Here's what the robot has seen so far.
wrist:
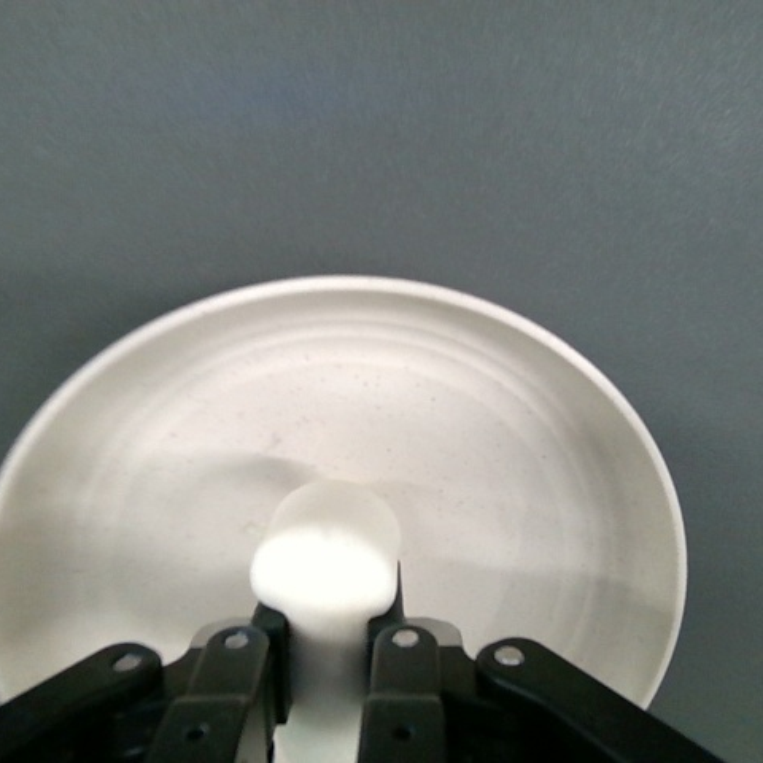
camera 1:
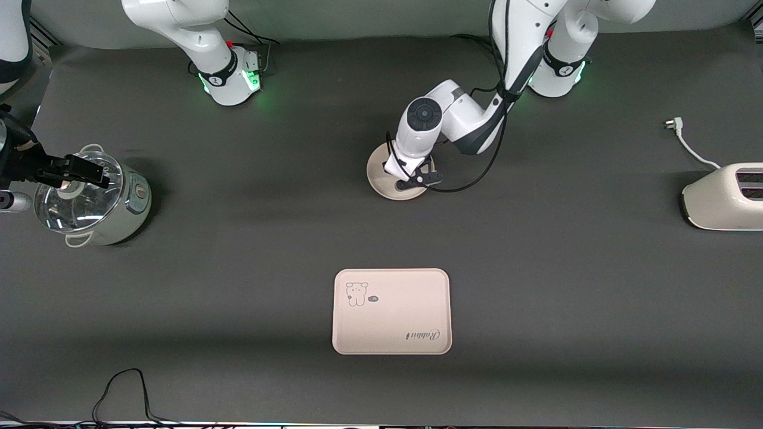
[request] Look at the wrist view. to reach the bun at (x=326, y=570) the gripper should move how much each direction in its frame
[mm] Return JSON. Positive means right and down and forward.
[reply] {"right_mm": 0, "down_mm": -27, "forward_mm": -33}
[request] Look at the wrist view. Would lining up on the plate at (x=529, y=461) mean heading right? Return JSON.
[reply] {"result": true}
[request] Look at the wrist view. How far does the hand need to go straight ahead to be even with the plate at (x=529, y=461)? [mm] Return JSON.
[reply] {"result_mm": 23}
